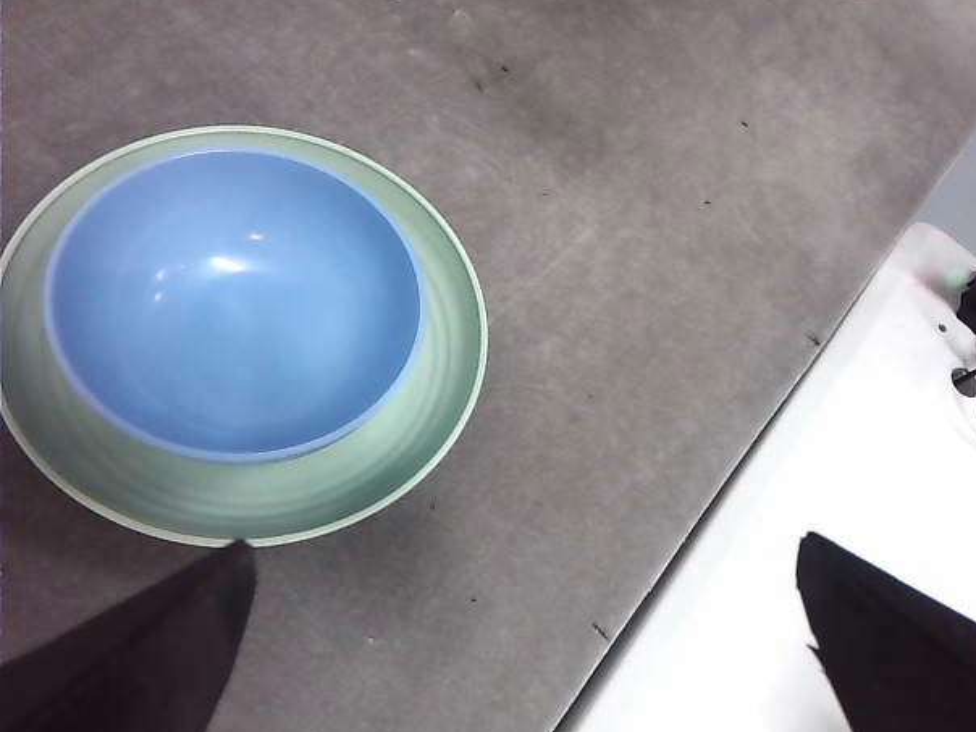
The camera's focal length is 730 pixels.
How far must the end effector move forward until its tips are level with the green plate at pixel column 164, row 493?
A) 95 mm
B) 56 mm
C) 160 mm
C
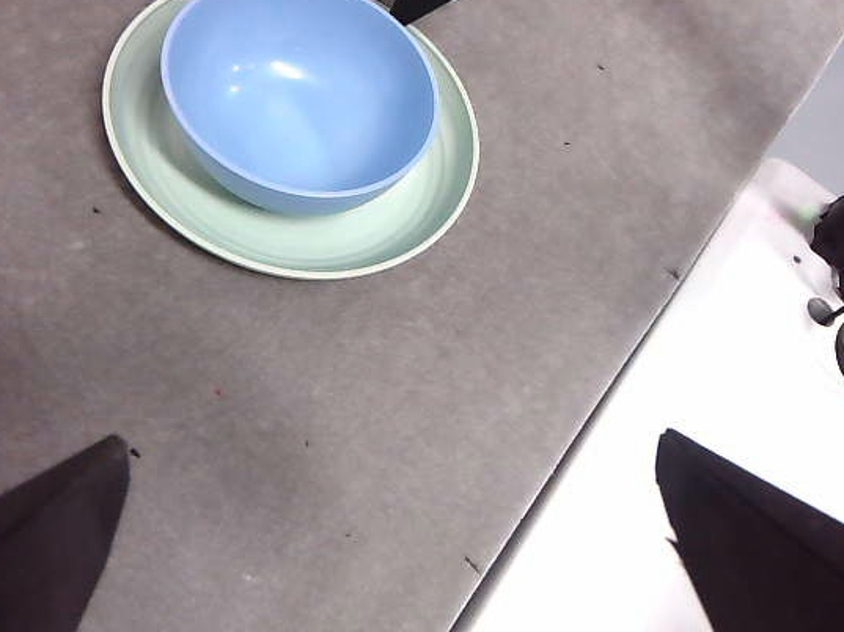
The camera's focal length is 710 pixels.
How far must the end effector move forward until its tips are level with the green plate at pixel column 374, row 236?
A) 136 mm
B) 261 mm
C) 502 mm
B
